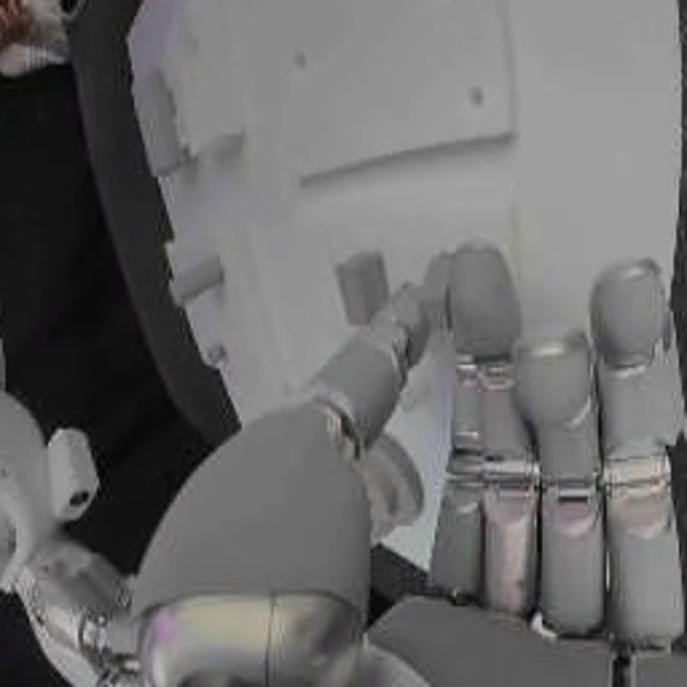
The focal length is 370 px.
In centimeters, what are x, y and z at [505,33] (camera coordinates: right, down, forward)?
(4.4, -7.6, 8.7)

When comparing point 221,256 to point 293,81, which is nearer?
point 293,81

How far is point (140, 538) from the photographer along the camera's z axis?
3.365 ft

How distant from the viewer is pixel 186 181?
0.915 ft

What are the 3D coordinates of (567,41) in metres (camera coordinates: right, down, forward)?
(0.059, -0.072, 0.077)

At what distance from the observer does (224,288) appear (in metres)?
0.265

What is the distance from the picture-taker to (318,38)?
0.435 ft

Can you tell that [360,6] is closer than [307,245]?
Yes

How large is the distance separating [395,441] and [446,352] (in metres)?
0.071

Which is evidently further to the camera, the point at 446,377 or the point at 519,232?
the point at 446,377

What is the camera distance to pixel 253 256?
0.236m

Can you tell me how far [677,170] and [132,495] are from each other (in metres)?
1.479

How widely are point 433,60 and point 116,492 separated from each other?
1481mm

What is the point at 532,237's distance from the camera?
0.355 ft

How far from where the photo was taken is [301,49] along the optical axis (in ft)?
0.461

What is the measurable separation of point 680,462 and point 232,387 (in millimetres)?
395

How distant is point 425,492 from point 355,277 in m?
0.121

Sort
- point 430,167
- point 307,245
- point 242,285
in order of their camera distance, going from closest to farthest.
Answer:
1. point 430,167
2. point 307,245
3. point 242,285

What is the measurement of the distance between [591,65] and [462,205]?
0.055 metres

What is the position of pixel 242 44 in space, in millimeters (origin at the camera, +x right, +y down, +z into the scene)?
(-57, -124, 168)

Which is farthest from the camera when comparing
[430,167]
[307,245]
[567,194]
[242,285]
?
[242,285]

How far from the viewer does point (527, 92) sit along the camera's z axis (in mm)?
92

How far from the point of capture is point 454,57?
98 millimetres
